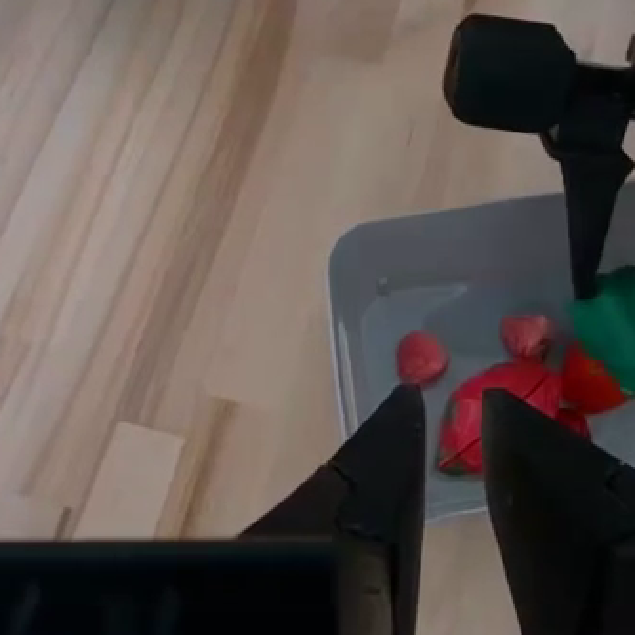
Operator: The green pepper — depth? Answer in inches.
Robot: about 10.5 in
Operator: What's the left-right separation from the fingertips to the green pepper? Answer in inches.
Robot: 3.5 in to the right
